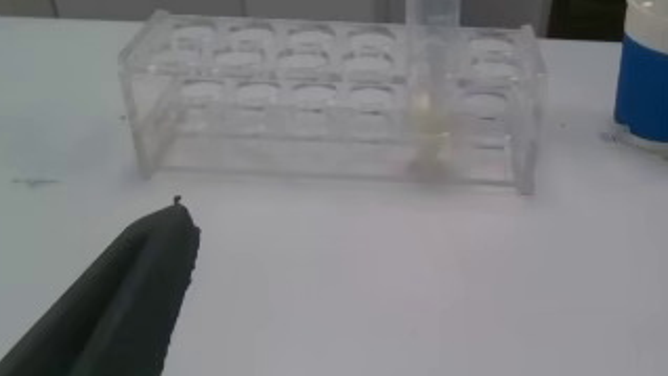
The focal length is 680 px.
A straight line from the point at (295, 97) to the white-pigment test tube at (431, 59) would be 79mm long.
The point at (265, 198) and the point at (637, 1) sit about 261mm from each other.
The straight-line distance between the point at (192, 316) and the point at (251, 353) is 39mm.
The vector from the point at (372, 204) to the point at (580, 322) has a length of 140mm.
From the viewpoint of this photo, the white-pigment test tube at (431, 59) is 387mm away.
